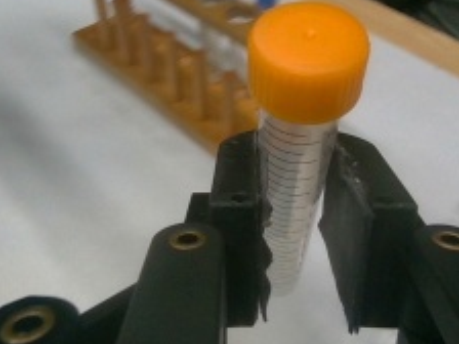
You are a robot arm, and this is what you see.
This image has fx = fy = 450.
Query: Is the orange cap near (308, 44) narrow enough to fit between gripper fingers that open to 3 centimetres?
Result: yes
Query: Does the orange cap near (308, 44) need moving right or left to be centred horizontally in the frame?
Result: left
